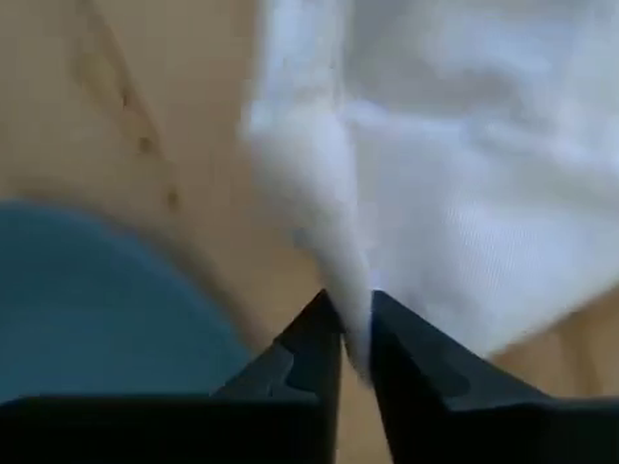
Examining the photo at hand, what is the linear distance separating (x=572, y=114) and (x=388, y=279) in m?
0.075

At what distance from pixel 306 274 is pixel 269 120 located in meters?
0.071

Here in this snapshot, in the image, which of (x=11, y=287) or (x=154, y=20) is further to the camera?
(x=11, y=287)

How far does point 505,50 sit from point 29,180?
0.721 feet

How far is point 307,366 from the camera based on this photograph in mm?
64

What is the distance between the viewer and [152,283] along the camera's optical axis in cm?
20.6

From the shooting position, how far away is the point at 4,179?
221 mm

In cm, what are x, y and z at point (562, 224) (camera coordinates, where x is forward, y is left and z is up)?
(13.6, -8.2, 0.3)

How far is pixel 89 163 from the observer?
0.660 feet

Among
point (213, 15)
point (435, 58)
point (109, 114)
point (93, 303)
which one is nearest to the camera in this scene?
point (435, 58)

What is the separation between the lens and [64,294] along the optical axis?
23.0 cm

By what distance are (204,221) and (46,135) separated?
86mm

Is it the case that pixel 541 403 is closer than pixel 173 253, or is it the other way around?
pixel 541 403

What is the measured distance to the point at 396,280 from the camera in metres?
0.144

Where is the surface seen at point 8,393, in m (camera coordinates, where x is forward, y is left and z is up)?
(0.276, 0.194, -0.104)

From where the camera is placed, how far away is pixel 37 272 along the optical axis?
23.0cm

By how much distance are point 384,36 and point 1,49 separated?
172mm

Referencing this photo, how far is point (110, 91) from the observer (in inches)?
7.25

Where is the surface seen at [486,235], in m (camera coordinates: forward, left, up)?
(0.138, -0.057, -0.001)

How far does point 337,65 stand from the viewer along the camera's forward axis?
0.461 ft

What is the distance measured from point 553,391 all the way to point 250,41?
0.187m

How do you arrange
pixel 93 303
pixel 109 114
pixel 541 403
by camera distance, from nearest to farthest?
1. pixel 541 403
2. pixel 109 114
3. pixel 93 303

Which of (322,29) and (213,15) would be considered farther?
(213,15)
